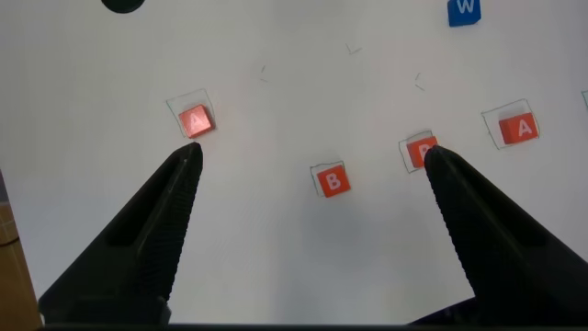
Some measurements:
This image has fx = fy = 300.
Would the square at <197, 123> have to move rightward in the picture to reach its centre?
[A] no [B] yes

[B]

To drag a selection box from the center of the square to the center of the orange block at <333, 180> in top-origin pixel coordinates, would the y displacement be negative or positive?
[A] positive [B] negative

[A]

If the photo is revealed on screen with an upward wipe, which of the orange block at <333, 180> or the square shows up first?
[A] the orange block [B] the square

[A]

If a scanner swept across the photo starting from its left edge, which would it reach first, the orange block at <333, 180> or the square?
[A] the square [B] the orange block

[A]

